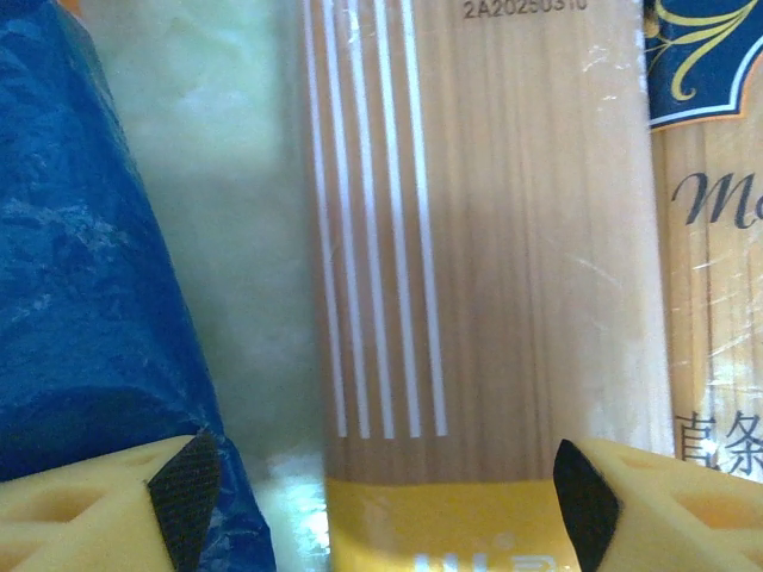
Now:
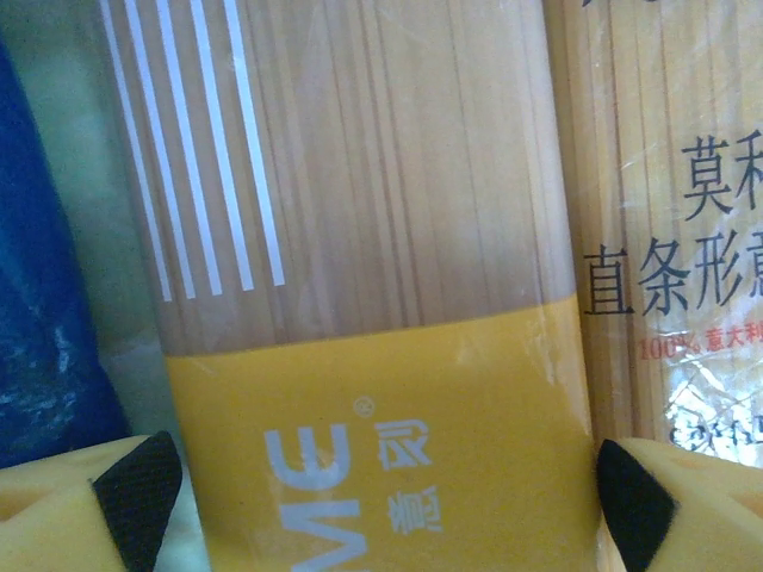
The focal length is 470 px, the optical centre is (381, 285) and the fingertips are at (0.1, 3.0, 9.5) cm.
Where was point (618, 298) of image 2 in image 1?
[706, 456]
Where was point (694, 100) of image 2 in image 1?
out of view
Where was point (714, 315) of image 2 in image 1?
out of view
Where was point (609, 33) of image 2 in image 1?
[707, 250]
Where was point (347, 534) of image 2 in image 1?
out of view
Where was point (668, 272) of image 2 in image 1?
[750, 440]
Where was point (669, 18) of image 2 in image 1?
[756, 243]
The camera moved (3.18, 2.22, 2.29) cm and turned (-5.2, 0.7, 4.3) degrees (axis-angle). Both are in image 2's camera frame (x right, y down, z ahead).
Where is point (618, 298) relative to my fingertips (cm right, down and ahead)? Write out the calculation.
In image 1: (706, 456)
Lens distortion: small
Without the rotation = (706, 456) rotated by (5.2, -0.7, -4.3) degrees = (699, 384)
Disparity in y = 384 - 298 = 86 px
Pixels from centre = 384 - 285 = 99 px
Depth = (focal length · move down - pixels from centre · move ahead) / disparity = (470 · 2.22 - 99 · 2.29) / 86 = (1043.4 - 226.71) / 86 = 816.69 / 86 = 9.5 cm
Right of the camera = (x - centre x) · depth / focal length = (618 - 381) · 9.5 / 470 = 4.8 cm
Down from the camera = (y - centre y) · depth / focal length = (298 - 285) · 9.5 / 470 = 0.3 cm
Offset = (right, down, depth) - fingertips = (4.8, 0.3, 9.5) - (0.1, 3.0, 9.5) = (4.7, -2.7, 0.0) cm
If I closed now, would that point be between the fingertips? no
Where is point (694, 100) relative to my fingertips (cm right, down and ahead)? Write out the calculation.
In image 1: out of view, so can't triangulate
Depth ≈ 8.5 cm
Right of the camera = (x - centre x) · depth / focal length = (694 - 381) · 8.5 / 470 = 5.7 cm
Down from the camera = (y - centre y) · depth / focal length = (100 - 285) · 8.5 / 470 = -3.3 cm
Offset = (right, down, depth) - fingertips = (5.7, -3.3, 8.5) - (0.1, 3.0, 9.5) = (5.6, -6.3, -1.0) cm
If I closed now, would that point be between the fingertips? no
